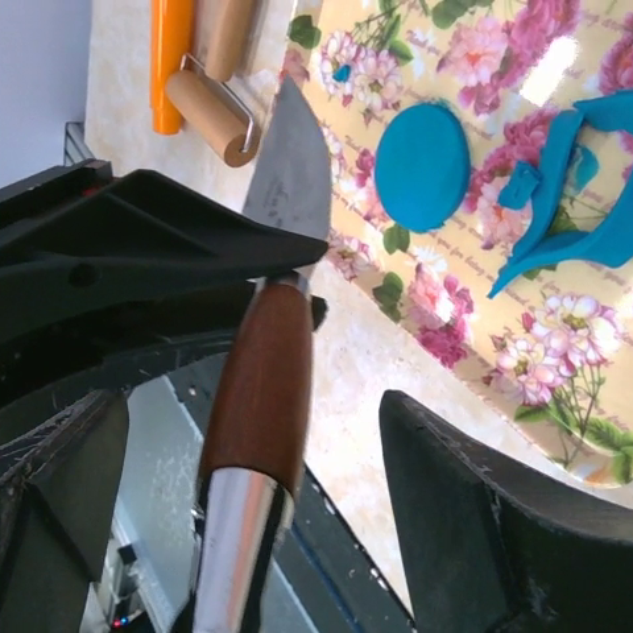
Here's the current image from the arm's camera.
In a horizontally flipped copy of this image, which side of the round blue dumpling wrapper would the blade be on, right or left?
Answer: Right
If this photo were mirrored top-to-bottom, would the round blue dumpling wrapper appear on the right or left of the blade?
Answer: Right
